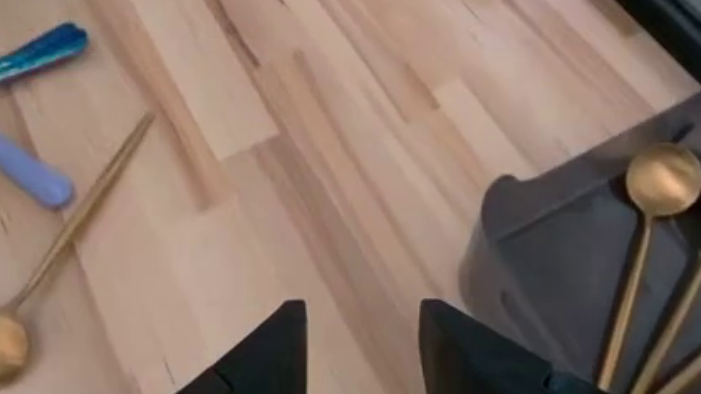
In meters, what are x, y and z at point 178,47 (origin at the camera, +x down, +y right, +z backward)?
(-0.097, -0.113, -0.355)

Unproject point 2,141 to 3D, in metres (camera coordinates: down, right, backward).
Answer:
(-0.033, -0.207, -0.312)

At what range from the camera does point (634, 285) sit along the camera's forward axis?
0.954 feet

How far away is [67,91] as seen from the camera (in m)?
0.337

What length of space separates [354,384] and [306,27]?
232 millimetres

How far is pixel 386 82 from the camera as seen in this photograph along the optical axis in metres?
0.350

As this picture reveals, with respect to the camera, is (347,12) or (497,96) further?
(347,12)

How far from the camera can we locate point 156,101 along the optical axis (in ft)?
1.101

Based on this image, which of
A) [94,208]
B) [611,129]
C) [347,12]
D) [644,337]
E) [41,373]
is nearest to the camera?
[41,373]

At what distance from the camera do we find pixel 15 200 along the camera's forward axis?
302 millimetres

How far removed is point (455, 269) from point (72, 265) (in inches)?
8.16

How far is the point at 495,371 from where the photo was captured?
0.247 feet

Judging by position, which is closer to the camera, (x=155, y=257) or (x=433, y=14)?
(x=155, y=257)

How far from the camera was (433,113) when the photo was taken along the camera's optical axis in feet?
1.119

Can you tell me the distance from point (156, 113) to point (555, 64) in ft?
0.838

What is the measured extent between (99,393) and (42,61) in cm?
21.3

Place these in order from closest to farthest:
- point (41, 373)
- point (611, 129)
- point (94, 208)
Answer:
point (41, 373) < point (94, 208) < point (611, 129)

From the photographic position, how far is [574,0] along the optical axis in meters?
0.388

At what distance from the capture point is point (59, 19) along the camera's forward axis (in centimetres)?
36.2

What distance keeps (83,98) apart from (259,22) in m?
0.124

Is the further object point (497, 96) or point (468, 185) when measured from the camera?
point (497, 96)

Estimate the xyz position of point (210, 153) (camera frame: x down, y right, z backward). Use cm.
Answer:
(-2.6, -8.4, -32.1)

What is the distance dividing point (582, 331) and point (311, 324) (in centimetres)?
14.0
